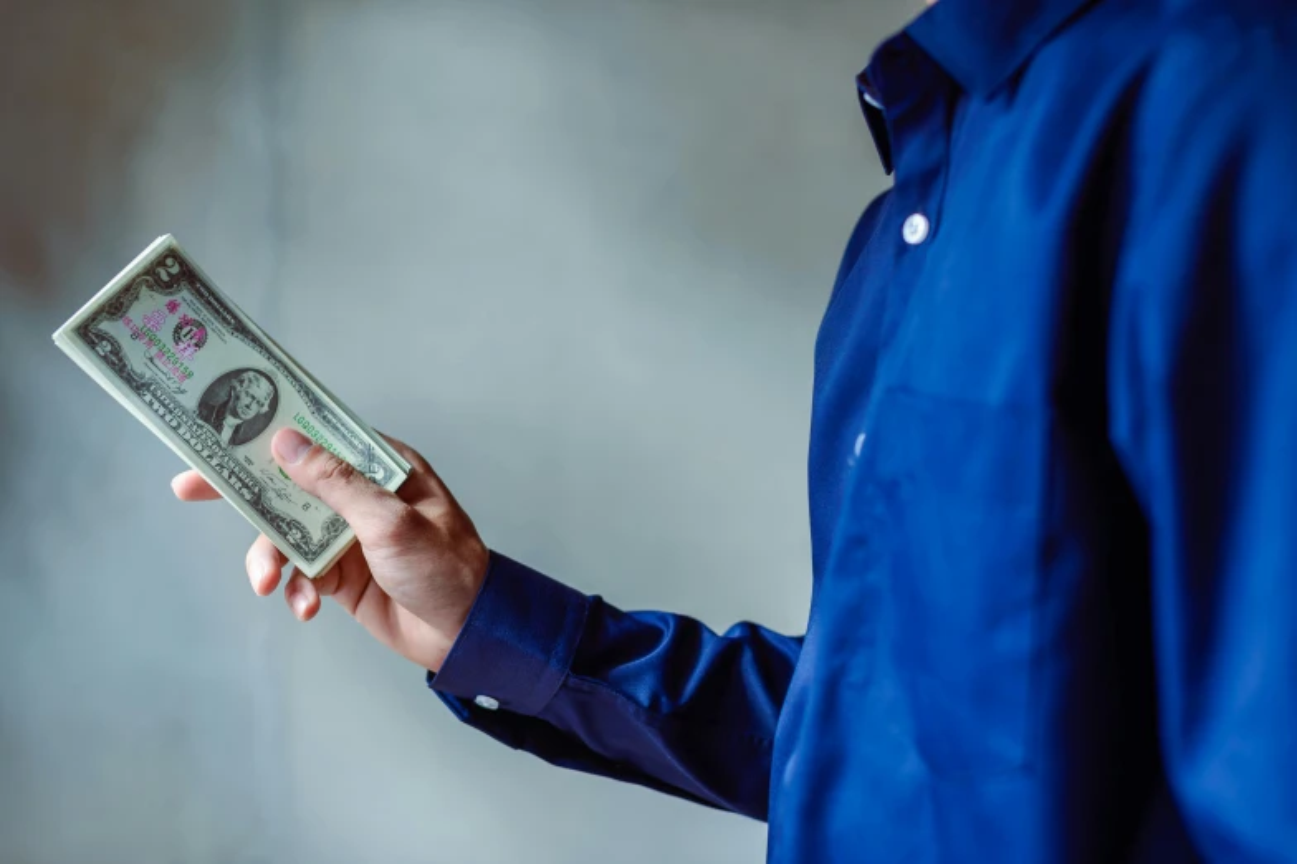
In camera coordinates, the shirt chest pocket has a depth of 45.2 cm.
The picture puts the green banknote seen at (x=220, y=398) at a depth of 69.2 cm.
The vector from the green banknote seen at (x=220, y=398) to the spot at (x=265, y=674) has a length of 24.3 cm.
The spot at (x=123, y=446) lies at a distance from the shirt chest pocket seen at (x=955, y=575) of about 55.1 cm.
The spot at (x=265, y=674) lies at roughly 86.4 cm from the camera.
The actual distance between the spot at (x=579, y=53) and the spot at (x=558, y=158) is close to 6.4 cm.
